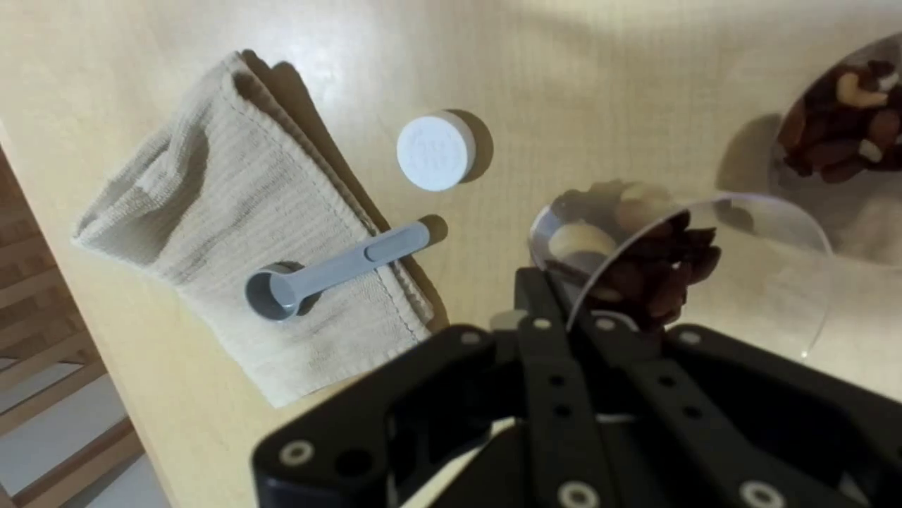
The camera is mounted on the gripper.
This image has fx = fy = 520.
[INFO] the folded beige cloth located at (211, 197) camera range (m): 0.359
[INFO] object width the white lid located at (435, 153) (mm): 47
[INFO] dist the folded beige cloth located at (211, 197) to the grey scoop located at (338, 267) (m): 0.104
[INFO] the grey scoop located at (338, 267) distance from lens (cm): 34.3
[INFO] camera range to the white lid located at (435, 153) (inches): 11.6
